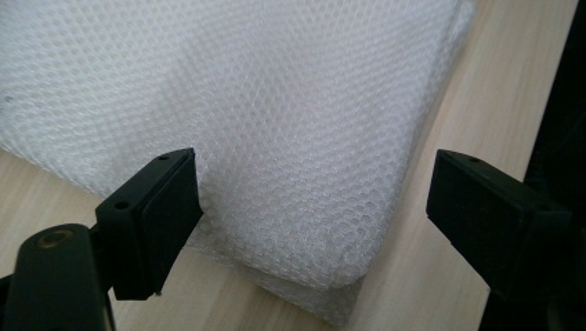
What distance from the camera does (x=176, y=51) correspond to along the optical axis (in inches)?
5.71

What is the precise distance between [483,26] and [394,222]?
0.116 m

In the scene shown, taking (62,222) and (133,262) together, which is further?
(62,222)

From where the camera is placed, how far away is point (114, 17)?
0.147 meters

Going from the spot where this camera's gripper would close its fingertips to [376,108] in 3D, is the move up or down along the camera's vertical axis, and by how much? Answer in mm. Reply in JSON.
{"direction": "up", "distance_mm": 33}

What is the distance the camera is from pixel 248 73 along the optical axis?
142 mm

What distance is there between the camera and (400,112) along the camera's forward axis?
0.137 meters

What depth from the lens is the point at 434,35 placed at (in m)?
0.145

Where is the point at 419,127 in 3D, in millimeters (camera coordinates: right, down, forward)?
(60, -18, 140)

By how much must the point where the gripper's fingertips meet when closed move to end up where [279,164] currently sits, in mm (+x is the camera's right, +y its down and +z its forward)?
(-15, -7, 10)

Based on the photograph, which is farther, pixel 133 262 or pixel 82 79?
pixel 82 79

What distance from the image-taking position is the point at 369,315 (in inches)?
5.05

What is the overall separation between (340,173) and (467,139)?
0.237 feet

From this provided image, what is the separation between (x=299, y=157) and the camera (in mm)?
124

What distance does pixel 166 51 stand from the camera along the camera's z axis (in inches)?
5.71

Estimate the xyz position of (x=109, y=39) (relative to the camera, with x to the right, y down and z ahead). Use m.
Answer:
(-0.089, -0.061, 0.145)

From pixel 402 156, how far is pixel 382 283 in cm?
5.7

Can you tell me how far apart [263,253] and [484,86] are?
0.137 m

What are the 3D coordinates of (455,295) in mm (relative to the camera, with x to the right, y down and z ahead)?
(72, 58, 131)

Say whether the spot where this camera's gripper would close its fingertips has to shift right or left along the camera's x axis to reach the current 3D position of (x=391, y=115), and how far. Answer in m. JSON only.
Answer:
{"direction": "right", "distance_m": 0.035}

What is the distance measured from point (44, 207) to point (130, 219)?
103 millimetres

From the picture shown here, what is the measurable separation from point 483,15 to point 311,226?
0.147 m

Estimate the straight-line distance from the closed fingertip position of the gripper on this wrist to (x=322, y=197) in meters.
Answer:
0.008

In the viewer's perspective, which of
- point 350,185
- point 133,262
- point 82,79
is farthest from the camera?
point 82,79

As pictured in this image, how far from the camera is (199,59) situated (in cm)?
14.4

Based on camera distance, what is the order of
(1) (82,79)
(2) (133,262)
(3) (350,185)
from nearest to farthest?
(2) (133,262) → (3) (350,185) → (1) (82,79)

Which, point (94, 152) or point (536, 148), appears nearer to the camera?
point (94, 152)
